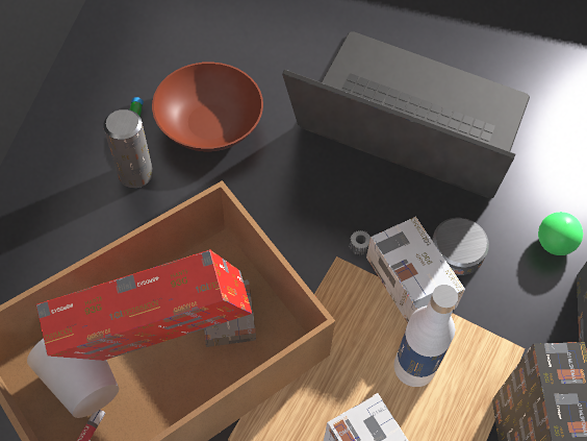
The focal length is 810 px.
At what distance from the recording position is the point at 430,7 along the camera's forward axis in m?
1.484

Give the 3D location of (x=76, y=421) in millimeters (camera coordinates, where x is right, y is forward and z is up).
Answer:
(-281, 1075, -262)

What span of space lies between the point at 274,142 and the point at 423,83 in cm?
28.1

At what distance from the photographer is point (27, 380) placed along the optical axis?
1103mm

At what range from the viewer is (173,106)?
1329 millimetres

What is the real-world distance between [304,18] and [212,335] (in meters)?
0.640

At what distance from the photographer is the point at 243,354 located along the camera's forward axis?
1126 mm

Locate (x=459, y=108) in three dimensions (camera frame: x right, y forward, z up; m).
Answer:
(0.281, 1.349, 0.189)

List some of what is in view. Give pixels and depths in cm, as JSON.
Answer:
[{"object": "laptop", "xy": [419, 98], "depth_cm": 135.7}, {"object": "gear", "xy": [356, 245], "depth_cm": 119.8}]

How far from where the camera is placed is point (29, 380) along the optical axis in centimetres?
110.3

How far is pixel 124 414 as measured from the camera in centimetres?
108.1

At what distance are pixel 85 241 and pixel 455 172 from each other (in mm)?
562

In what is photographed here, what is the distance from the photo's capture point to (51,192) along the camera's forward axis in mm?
1259

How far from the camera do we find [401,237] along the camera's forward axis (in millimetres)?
1155
